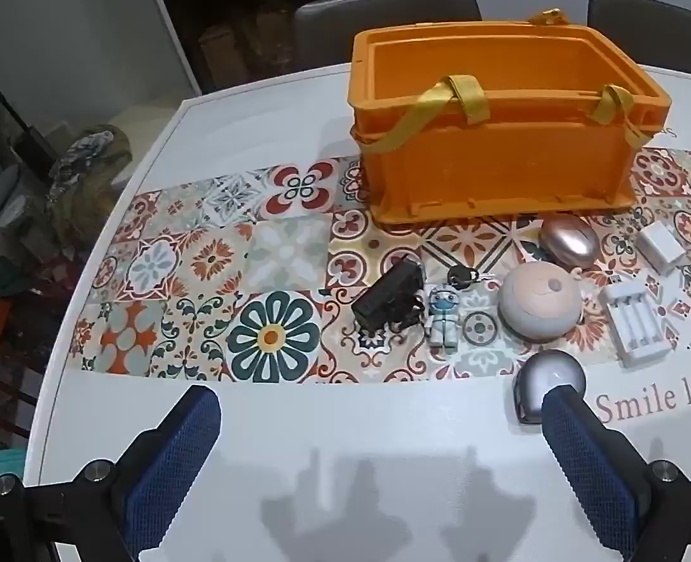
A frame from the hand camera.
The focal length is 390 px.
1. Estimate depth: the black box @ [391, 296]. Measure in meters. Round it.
0.32 m
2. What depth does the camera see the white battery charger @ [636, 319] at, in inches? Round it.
11 in
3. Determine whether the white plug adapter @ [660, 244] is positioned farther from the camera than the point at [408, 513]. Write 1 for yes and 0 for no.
1
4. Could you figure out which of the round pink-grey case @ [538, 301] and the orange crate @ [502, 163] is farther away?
the orange crate
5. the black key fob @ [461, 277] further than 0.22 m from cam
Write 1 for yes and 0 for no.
1
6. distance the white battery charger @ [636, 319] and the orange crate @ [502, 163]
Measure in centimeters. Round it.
19 cm
